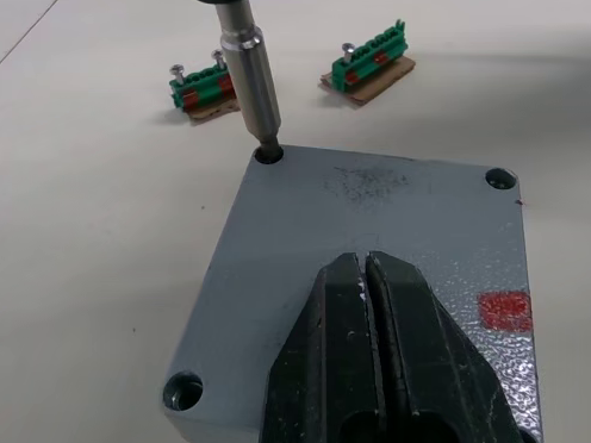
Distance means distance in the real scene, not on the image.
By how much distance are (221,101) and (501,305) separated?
17.2 cm

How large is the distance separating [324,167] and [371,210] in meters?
0.018

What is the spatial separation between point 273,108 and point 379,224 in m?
0.039

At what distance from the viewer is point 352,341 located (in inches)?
2.71

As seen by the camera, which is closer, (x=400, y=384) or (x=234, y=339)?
(x=400, y=384)

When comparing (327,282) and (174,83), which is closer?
(327,282)

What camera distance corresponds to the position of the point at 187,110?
0.742ft

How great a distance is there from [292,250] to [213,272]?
0.018 meters

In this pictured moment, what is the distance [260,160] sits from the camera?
12.7 centimetres

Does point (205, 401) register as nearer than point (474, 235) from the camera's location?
Yes

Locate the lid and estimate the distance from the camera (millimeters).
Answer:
(377, 234), 110 millimeters

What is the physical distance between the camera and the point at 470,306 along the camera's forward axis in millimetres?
96

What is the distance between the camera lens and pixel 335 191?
11.9cm

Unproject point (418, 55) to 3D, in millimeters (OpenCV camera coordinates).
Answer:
(67, -91, 253)

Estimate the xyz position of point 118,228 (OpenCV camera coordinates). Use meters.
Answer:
(-0.071, 0.003, 0.189)

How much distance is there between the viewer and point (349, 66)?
22.1 centimetres

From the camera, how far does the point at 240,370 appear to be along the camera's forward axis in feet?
0.295

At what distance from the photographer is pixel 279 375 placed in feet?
0.227
